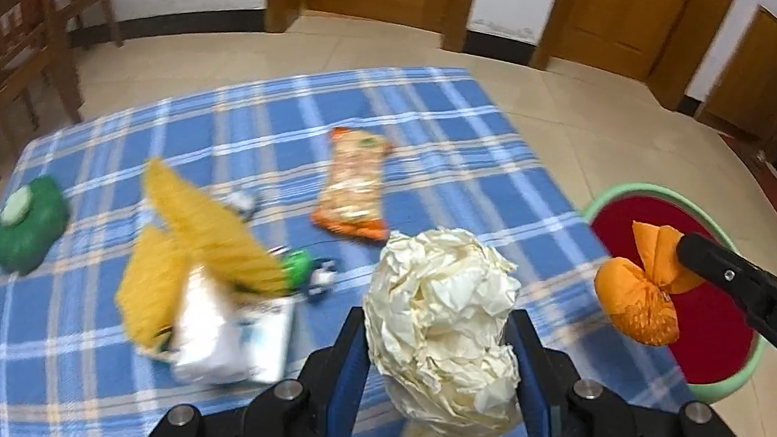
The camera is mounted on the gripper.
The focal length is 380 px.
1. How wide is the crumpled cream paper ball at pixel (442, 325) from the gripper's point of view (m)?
0.036 m
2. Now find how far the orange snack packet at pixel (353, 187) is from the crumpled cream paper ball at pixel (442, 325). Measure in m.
0.181 m
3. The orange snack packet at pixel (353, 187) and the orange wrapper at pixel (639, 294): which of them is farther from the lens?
the orange snack packet
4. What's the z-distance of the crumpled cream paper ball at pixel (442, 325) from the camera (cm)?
9.2 cm
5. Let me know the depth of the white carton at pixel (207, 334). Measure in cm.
14.5 cm
